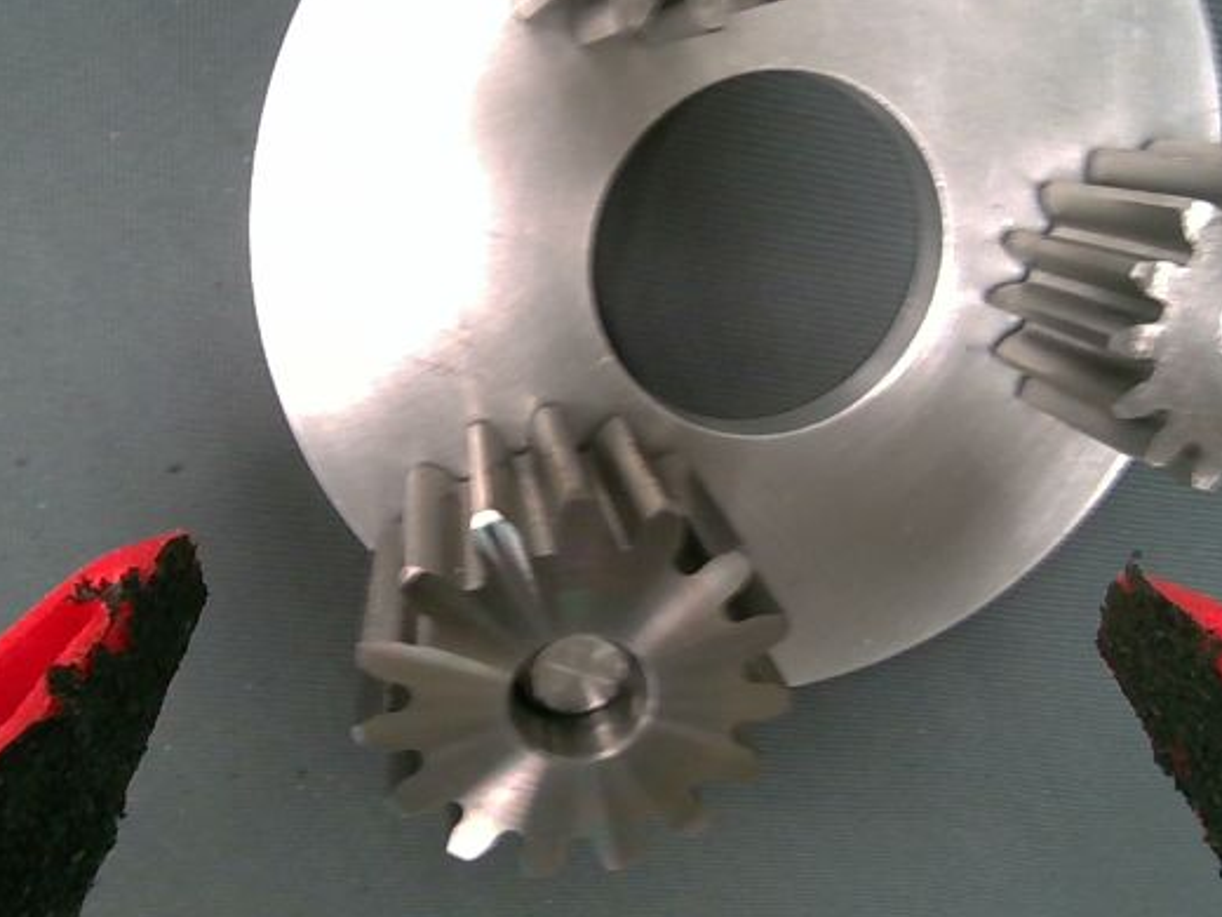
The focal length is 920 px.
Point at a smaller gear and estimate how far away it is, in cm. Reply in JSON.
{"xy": [1159, 297], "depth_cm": 10.5}
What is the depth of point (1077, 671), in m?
0.162
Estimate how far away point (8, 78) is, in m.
0.113
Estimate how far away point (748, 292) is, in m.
0.133
